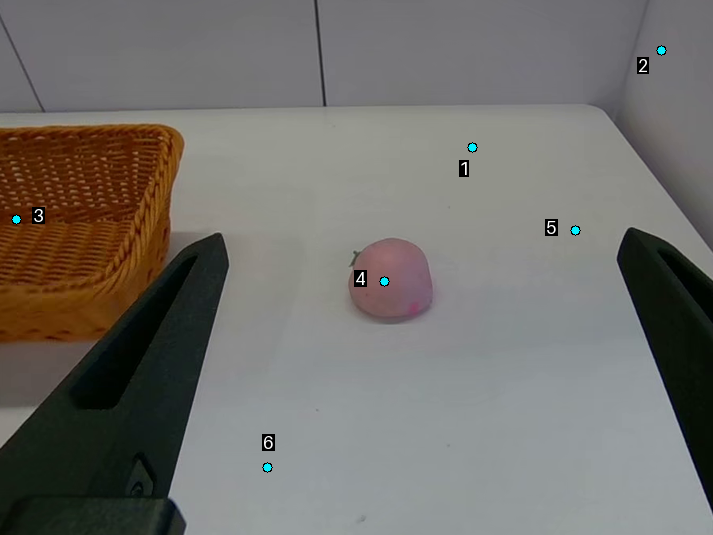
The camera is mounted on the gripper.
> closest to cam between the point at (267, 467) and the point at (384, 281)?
The point at (267, 467) is nearer the lens.
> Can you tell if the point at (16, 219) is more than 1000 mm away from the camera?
no
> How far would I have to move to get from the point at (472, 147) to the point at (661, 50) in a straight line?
Looks like 238 mm.
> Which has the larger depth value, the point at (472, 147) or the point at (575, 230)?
the point at (472, 147)
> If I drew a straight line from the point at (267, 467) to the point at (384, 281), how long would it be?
133 mm
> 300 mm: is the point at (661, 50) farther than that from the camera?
yes
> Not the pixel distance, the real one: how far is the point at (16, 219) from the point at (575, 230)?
Close to 490 mm.
